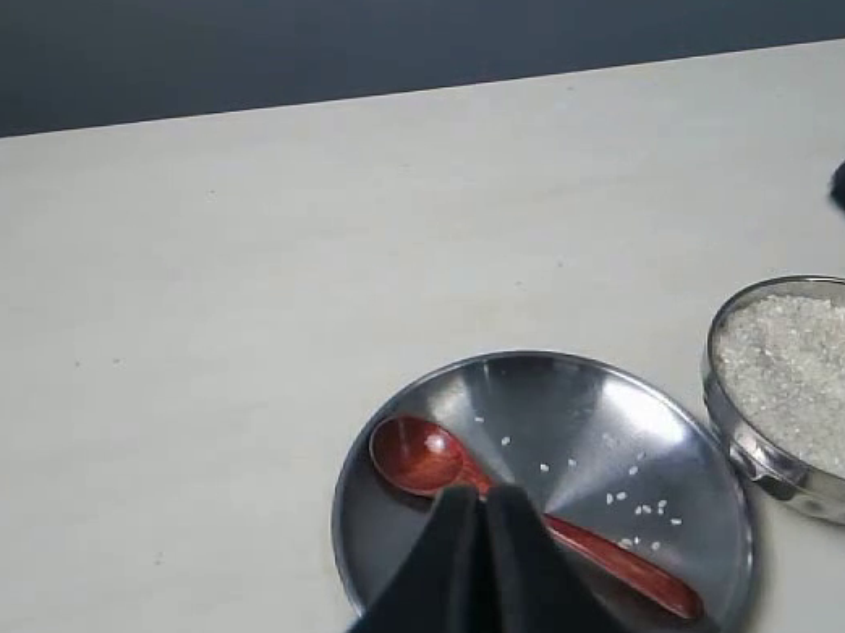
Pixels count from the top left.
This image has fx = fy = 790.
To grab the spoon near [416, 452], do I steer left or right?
Left, that's it.

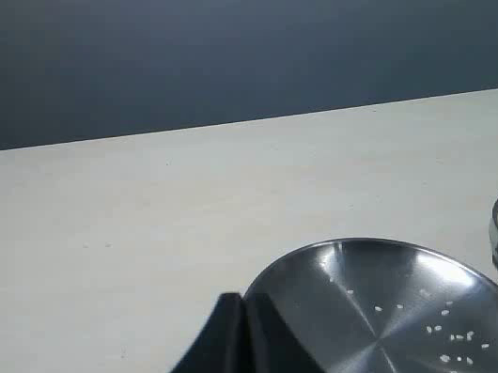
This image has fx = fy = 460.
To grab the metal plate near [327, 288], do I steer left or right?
Right, that's it.

